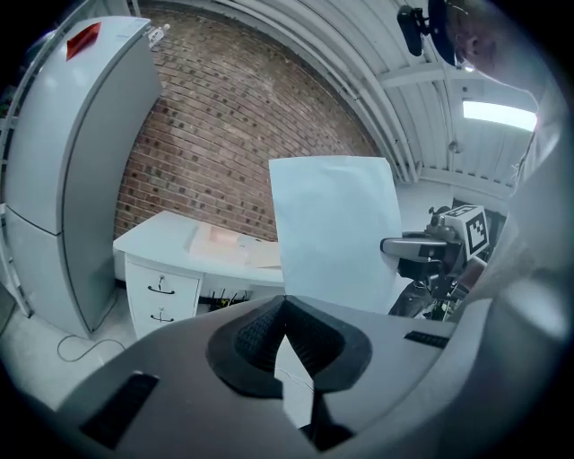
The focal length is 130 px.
### Give the depth of pixel (x=324, y=191) relative to the camera. Give it in centimeters.
19.6 cm

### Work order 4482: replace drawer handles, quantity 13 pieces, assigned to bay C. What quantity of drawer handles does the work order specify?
13 pieces

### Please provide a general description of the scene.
The photo is a wide-angle view of a room with a brick wall and a white corrugated ceiling. A pale sheet is held upright near the centre by a robotic gripper on the right, with a white desk with drawers behind it. A tall refrigerator-like unit stands on the left, and part of a person's face is visible at the upper right.

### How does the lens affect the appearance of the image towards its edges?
It curves the scene and darkens the corners.

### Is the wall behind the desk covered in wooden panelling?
No, it is brick.

